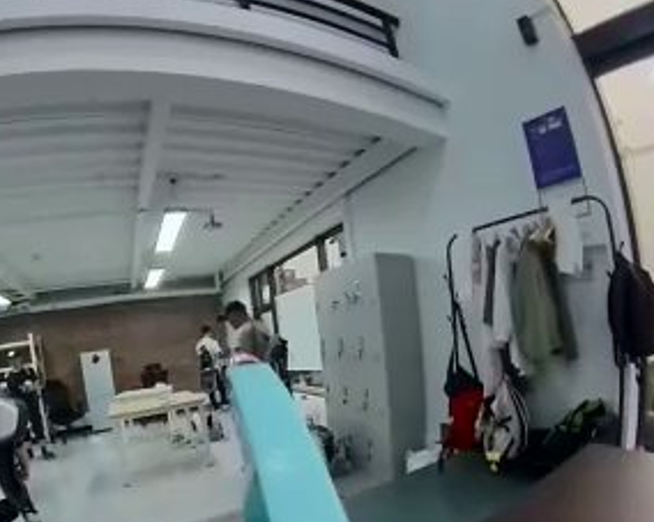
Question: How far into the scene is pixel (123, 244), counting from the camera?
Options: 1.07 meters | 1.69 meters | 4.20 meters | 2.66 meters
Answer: 4.20 meters

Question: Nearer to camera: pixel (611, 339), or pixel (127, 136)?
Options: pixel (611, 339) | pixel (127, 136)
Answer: pixel (611, 339)

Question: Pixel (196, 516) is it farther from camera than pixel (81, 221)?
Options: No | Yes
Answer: No

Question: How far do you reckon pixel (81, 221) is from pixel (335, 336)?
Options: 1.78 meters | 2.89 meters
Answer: 2.89 meters

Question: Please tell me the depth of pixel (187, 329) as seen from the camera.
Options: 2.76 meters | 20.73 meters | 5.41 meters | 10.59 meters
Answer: 5.41 meters

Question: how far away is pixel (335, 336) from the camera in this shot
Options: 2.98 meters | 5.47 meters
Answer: 2.98 meters

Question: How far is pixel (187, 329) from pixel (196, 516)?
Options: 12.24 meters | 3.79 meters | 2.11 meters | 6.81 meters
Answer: 3.79 meters

